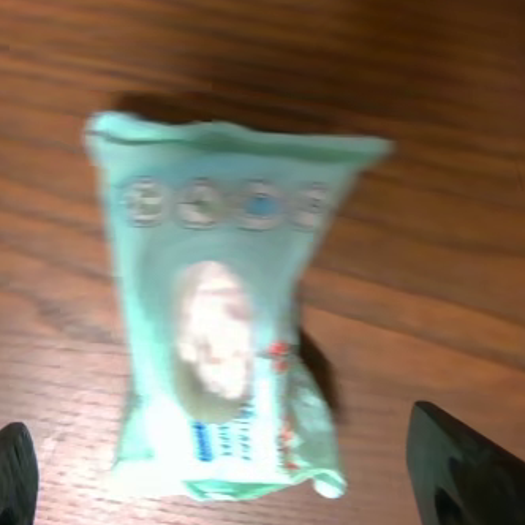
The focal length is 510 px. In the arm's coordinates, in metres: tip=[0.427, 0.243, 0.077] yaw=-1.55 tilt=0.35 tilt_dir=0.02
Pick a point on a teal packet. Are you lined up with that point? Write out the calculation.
Teal packet: pixel (223, 193)
Where the gripper would land: (208, 378)
Gap right in the image ≈ 0.004 m
Gap up in the image ≈ 0.053 m
Image right, in the arm's axes = (cos(yaw), sin(yaw)) = (cos(-1.55), sin(-1.55)) = (0.021, -1.000)
Image up, in the arm's axes = (-sin(yaw), cos(yaw)) = (1.000, 0.021)
Move = gap right · image right + gap up · image up = 0.004 · (0.021, -1.000) + 0.053 · (1.000, 0.021) = (0.053, -0.003) m
Goal = tip + move = (0.427, 0.243) + (0.053, -0.003) = (0.480, 0.240) m
Distance to move = √(0.053² + (-0.003)²) = 0.053 m
Lined up (within 0.02 m)? 0.053 ≥ 0.02, so no
